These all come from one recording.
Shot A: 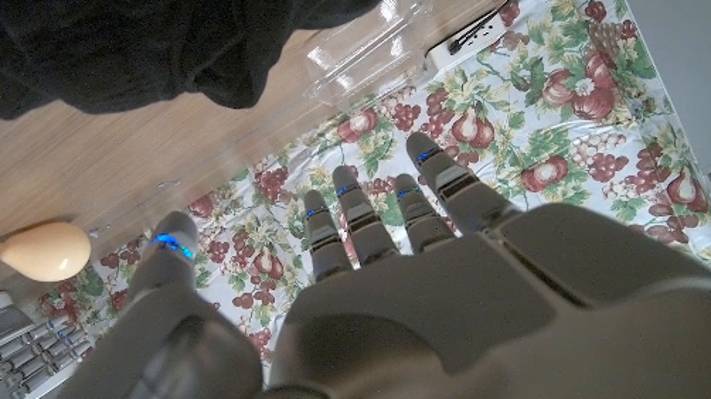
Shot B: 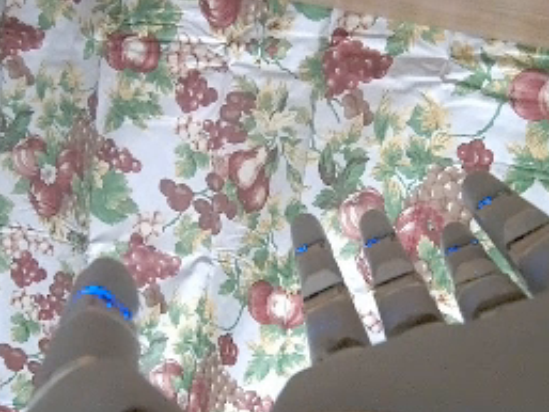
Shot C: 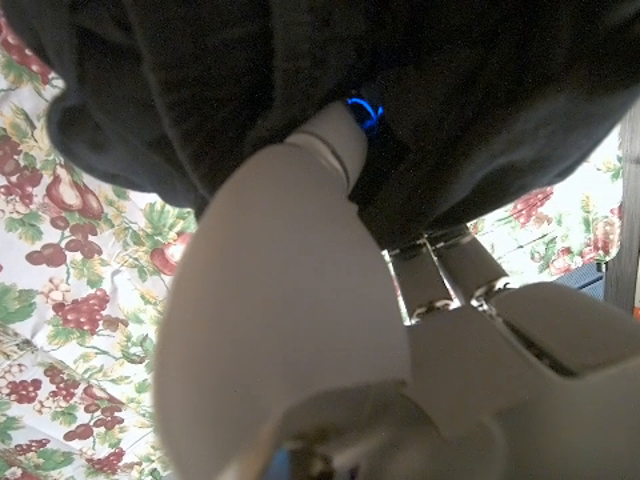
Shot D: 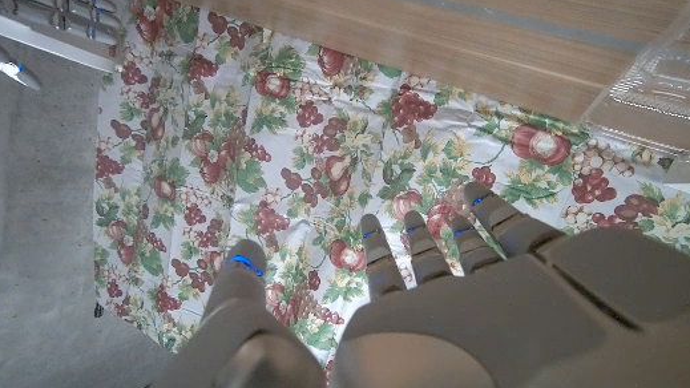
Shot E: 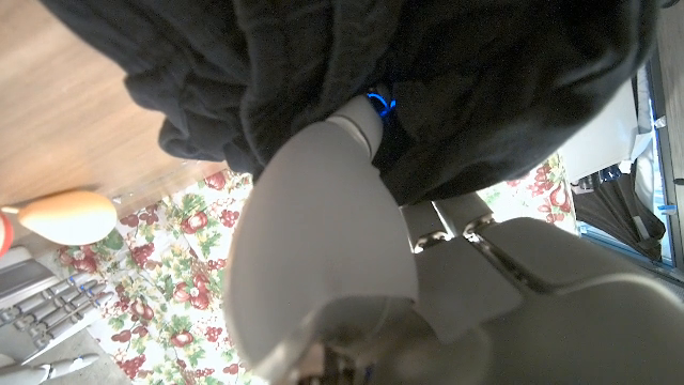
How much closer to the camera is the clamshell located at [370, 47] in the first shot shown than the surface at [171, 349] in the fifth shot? 473 mm
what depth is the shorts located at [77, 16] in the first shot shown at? approx. 100 mm
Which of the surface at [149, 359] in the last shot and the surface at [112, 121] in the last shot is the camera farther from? the surface at [149, 359] in the last shot
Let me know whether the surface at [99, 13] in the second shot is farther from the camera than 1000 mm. no
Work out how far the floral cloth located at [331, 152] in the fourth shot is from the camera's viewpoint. approx. 694 mm
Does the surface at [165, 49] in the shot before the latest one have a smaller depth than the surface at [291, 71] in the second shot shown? no
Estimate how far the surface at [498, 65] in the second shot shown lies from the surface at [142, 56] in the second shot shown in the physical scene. approx. 497 mm
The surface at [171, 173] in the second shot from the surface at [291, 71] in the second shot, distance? approx. 234 mm
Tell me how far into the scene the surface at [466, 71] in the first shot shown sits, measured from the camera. approx. 731 mm
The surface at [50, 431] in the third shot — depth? approx. 655 mm
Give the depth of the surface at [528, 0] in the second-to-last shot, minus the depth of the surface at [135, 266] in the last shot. -555 mm
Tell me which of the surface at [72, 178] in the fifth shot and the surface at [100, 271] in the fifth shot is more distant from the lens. the surface at [100, 271] in the fifth shot
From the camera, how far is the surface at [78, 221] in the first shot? approx. 418 mm
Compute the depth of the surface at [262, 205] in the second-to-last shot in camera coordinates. approx. 749 mm
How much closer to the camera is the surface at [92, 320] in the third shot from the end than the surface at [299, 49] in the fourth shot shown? 114 mm
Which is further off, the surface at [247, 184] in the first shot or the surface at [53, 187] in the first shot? the surface at [247, 184] in the first shot
